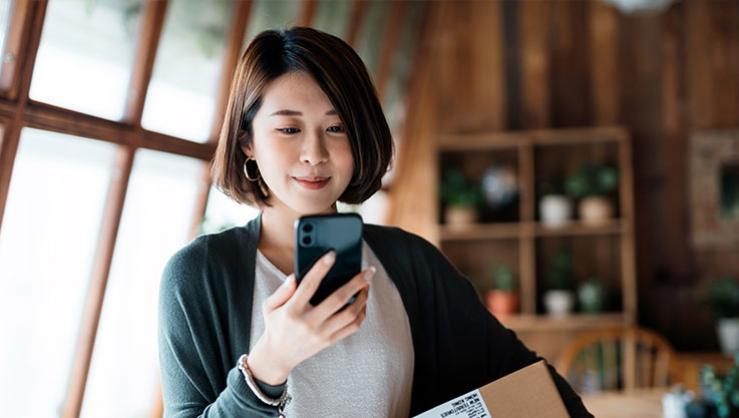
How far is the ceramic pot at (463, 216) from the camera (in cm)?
446.1
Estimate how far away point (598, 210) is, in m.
4.254
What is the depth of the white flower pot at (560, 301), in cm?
426.6
